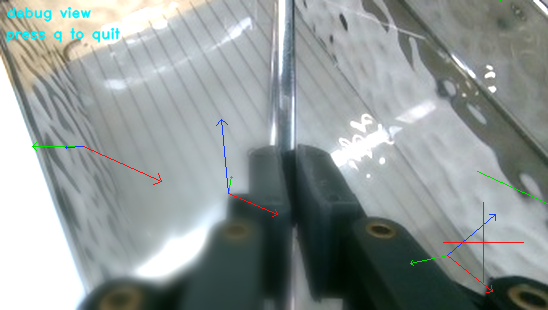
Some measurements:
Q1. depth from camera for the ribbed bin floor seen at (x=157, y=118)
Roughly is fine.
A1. 8 in

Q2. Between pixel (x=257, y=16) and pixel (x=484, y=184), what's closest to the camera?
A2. pixel (x=484, y=184)

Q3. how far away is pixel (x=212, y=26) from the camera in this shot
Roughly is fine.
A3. 9 in

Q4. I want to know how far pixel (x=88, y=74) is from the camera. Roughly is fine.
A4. 8 in

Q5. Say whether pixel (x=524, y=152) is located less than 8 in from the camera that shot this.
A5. yes

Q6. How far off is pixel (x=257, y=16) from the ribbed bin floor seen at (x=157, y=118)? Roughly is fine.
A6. 4 in

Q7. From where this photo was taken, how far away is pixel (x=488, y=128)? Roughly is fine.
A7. 5 in

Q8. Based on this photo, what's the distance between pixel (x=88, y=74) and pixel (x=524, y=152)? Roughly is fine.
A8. 9 in

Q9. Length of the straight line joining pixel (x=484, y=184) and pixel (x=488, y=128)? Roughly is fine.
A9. 1 in

